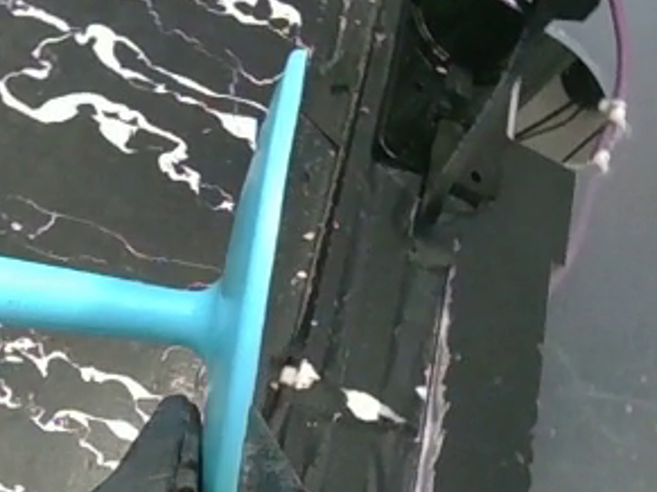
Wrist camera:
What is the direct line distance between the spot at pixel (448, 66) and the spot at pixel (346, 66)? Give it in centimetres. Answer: 6 centimetres.
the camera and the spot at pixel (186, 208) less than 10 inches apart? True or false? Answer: False.
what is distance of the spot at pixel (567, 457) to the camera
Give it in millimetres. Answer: 464 millimetres.
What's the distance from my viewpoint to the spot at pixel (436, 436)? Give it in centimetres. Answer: 44 centimetres.
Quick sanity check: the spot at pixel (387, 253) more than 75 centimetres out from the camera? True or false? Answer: False.
